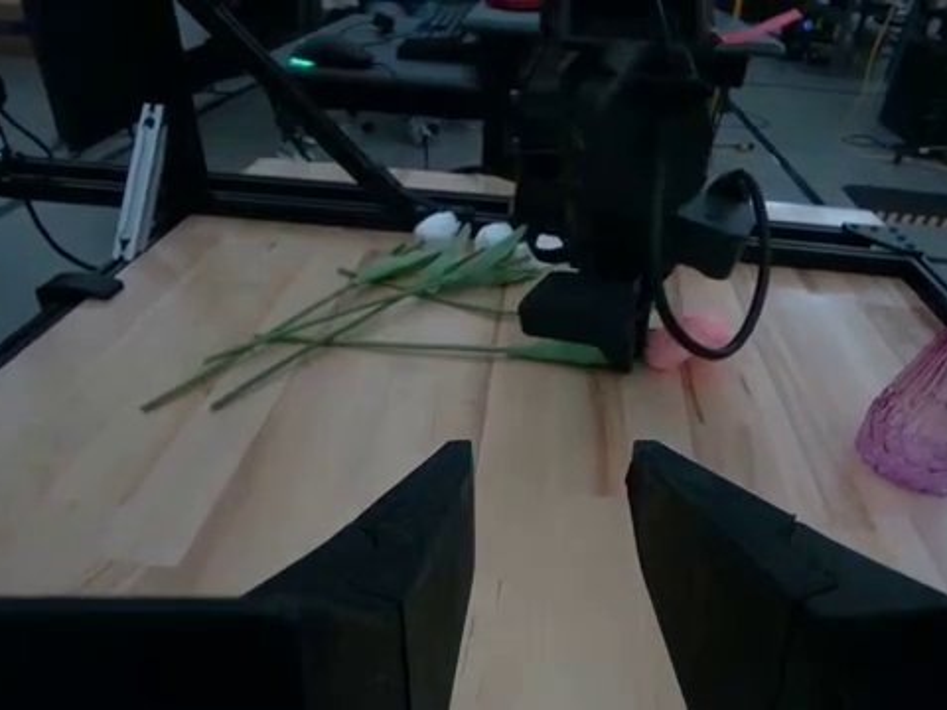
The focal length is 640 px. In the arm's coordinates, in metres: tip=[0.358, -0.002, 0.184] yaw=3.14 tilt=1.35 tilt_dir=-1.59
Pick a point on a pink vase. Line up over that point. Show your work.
Pink vase: at (928, 436)
Spot straight below the gripper: below the picture
Offset right in the picture ≈ 0.250 m
Offset up in the picture ≈ 0.205 m
Picture right, in the arm's axes = (cos(yaw), sin(yaw)) = (cos(3.14), sin(3.14)) = (-1.000, 0.002)
Picture up, in the arm's axes = (-sin(yaw), cos(yaw)) = (-0.002, -1.000)
Move = offset right × picture right + offset up × picture up = 0.250 × (-1.000, 0.002) + 0.205 × (-0.002, -1.000) = (-0.250, -0.204) m
Goal = tip + move = (0.358, -0.002) + (-0.250, -0.204) = (0.108, -0.206) m
Length of the move = √((-0.250)² + (-0.204)²) = 0.323 m
Lined up already (within 0.02 m)? 0.323 ≥ 0.02, so no
